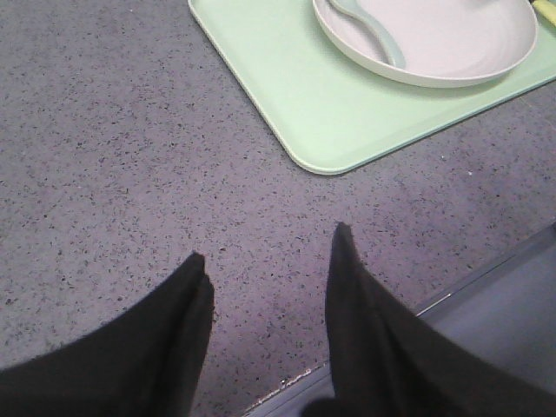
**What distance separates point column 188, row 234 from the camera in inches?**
12

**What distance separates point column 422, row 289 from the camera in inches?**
12

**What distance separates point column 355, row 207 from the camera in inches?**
13

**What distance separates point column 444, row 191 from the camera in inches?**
13

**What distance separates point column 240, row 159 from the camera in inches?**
14

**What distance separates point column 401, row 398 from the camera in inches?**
3

